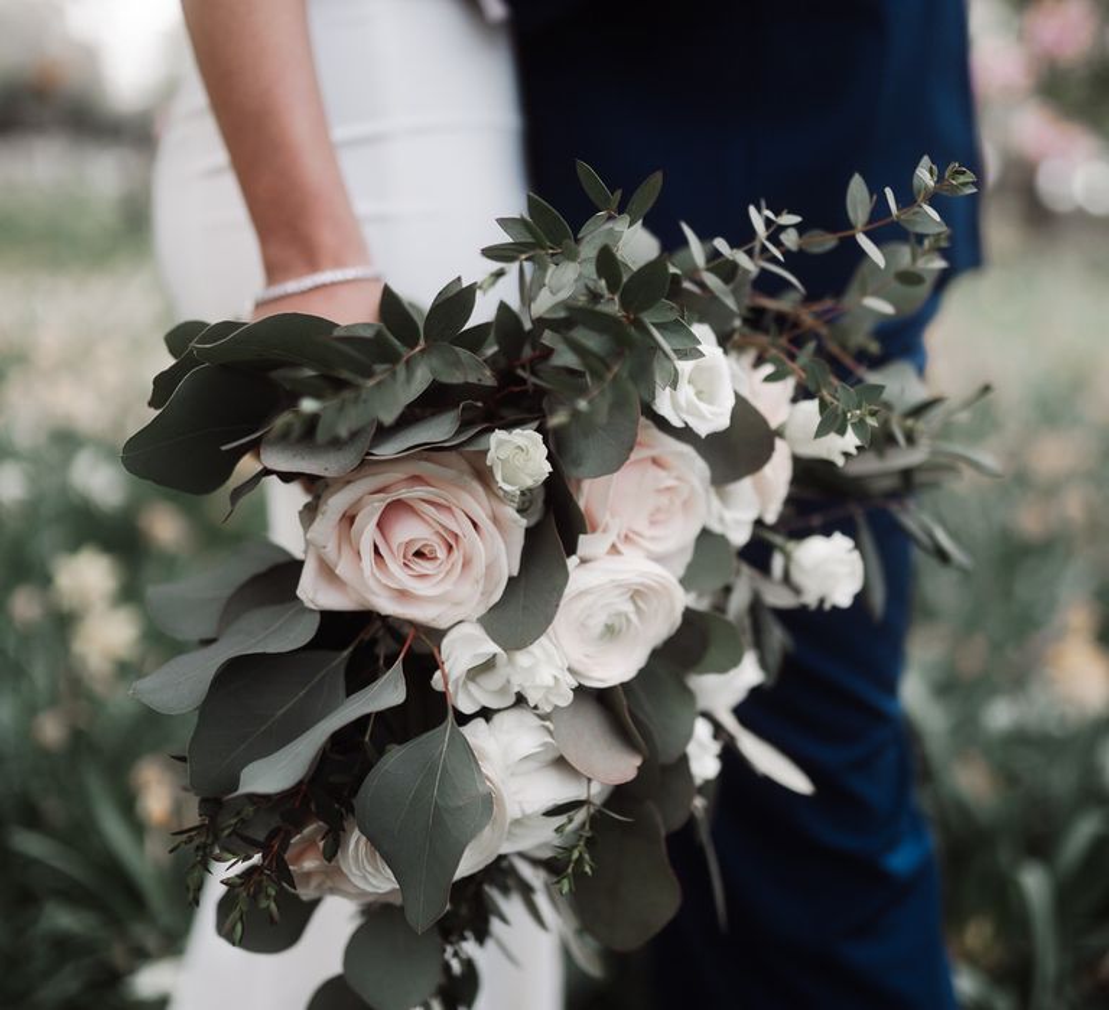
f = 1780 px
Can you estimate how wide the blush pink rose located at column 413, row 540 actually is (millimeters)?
87 mm
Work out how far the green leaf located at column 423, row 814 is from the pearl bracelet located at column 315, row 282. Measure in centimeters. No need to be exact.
25 cm
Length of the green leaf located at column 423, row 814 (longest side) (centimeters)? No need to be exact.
8 cm
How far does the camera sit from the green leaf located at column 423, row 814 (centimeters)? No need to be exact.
69 cm
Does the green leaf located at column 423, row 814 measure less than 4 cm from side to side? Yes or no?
no
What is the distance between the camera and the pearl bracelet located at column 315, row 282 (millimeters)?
784 mm
